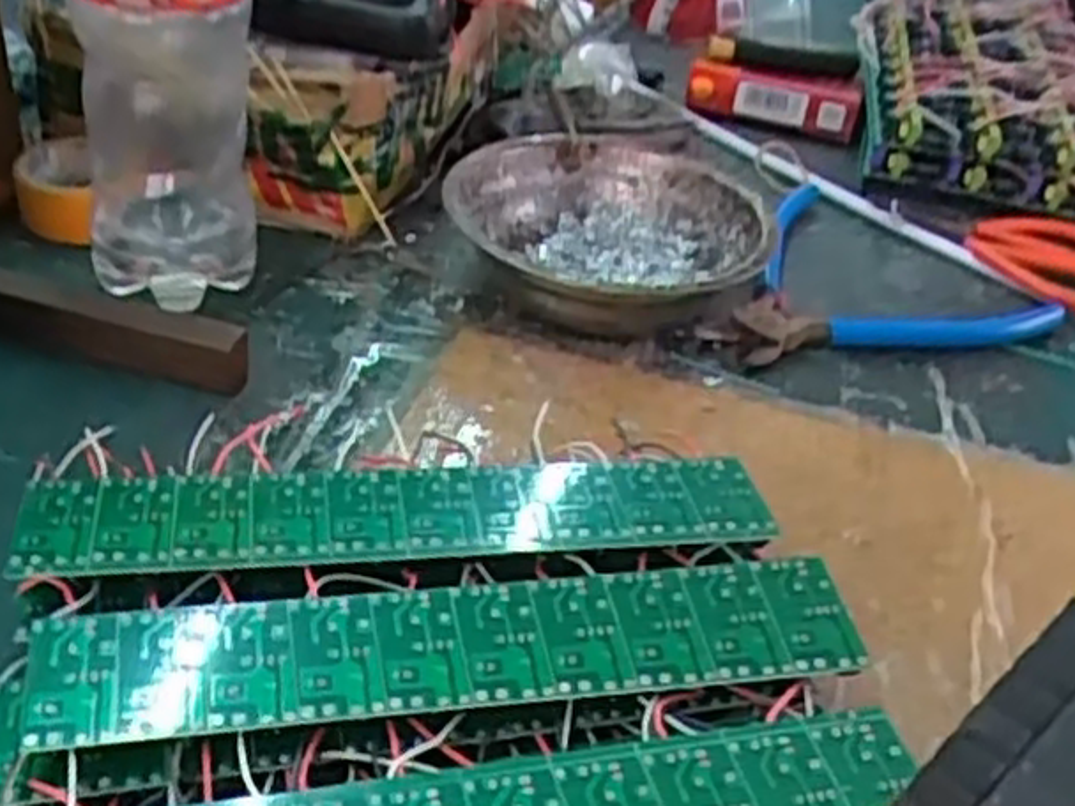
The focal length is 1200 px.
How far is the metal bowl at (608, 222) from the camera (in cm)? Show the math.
Opposite edges: (442, 180), (759, 276)
Real span ≈ 13.3 cm
Apparent span = √((759 - 442)² + (276 - 180)²) = 331 px
Distance = focal length × real span / apparent span = 1200 × 13.3 / 331 = 48.2 cm
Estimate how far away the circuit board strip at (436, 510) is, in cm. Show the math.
Opposite edges: (14, 530), (766, 506)
Real span ≈ 21.2 cm
Apparent span = √((766 - 14)² + (530 - 506)²) = 752 px
Distance = focal length × real span / apparent span = 1200 × 21.2 / 752 = 33.8 cm
